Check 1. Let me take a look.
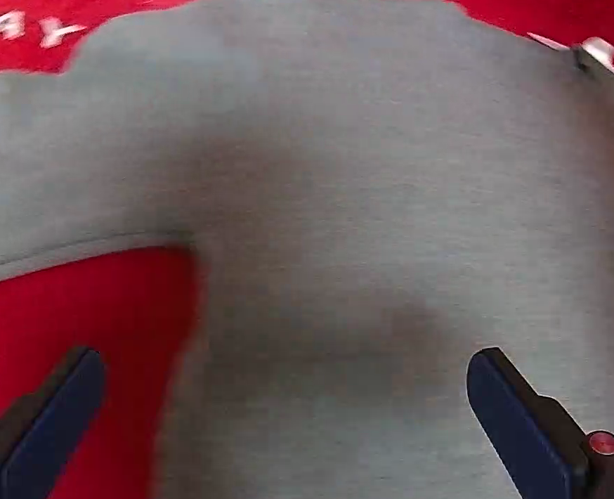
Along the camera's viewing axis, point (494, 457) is 14.4cm out.
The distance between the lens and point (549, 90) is 24.9cm.
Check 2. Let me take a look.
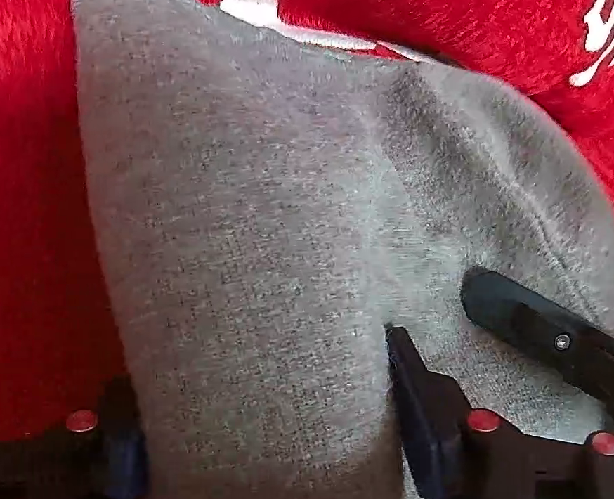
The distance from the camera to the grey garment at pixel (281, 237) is 9.1cm.
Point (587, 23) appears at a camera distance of 22.8cm.
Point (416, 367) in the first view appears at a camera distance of 15.1cm.
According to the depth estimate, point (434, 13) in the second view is 20.2cm from the camera.
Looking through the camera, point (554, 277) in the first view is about 18.0cm away.
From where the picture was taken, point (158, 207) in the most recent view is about 8.6cm away.
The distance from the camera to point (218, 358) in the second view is 8.2cm.
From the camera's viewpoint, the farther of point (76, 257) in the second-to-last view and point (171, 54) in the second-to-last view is point (171, 54) in the second-to-last view.
